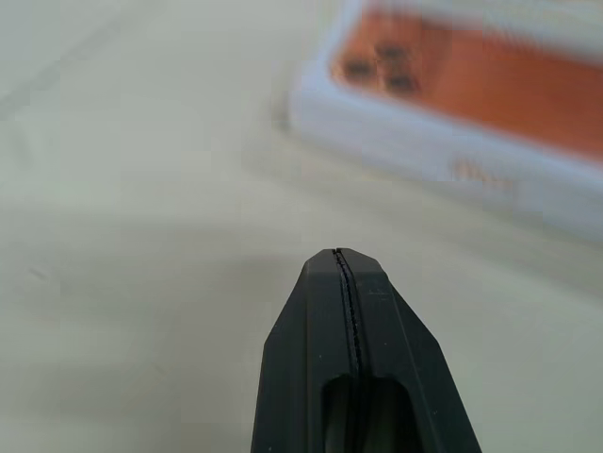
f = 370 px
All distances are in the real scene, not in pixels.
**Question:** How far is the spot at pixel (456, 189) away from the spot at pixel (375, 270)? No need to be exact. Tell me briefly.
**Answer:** It comes to 101 millimeters.

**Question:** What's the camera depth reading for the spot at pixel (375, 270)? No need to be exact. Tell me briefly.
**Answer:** It's about 78 millimeters away.

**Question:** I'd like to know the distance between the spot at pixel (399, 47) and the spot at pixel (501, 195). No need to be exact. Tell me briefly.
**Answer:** It's about 79 millimeters.

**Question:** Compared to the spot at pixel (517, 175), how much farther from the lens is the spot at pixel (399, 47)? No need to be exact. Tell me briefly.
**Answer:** The spot at pixel (399, 47) is farther by 22 millimeters.

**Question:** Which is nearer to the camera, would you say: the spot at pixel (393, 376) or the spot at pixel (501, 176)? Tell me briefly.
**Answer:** The spot at pixel (393, 376) is nearer.

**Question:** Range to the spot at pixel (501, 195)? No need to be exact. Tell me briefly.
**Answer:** The spot at pixel (501, 195) sits about 154 millimeters away.

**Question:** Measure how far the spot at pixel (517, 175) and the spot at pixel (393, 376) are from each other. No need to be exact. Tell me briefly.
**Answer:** 121 millimeters

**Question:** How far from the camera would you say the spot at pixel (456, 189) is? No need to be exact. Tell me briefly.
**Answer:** 160 millimeters from the camera.

